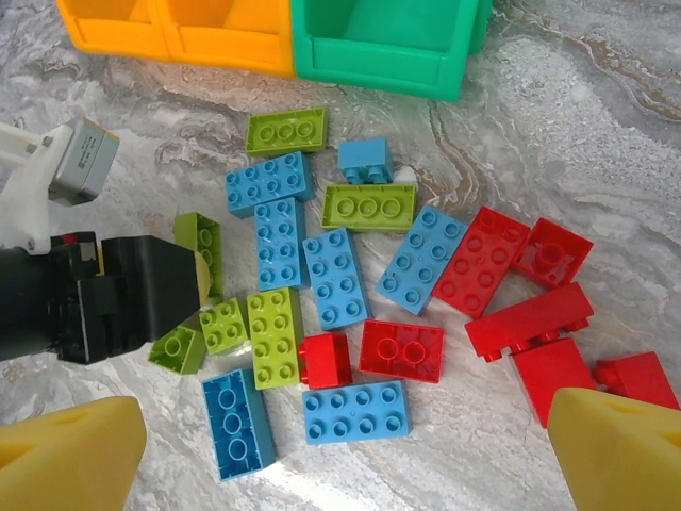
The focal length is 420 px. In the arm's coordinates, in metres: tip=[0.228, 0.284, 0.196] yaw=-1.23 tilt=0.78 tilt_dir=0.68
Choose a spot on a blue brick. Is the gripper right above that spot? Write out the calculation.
Blue brick: at (355, 412)
Where the gripper would land: (435, 389)
Gap right in the picture ≈ -0.046 m
Gap up in the picture ≈ -0.013 m
Picture right, in the arm's axes = (cos(yaw), sin(yaw)) = (cos(-1.23), sin(-1.23)) = (0.334, -0.942)
Picture up, in the arm's axes = (-sin(yaw), cos(yaw)) = (0.942, 0.334)
Move = gap right × picture right + gap up × picture up = -0.046 × (0.334, -0.942) + (-0.013) × (0.942, 0.334) = (-0.028, 0.039) m
New position = tip + move = (0.228, 0.284) + (-0.028, 0.039) = (0.200, 0.323) m
Length of the move = √((-0.028)² + 0.039²) = 0.048 m
Lined up (within 0.02 m)? 0.048 ≥ 0.02, so no
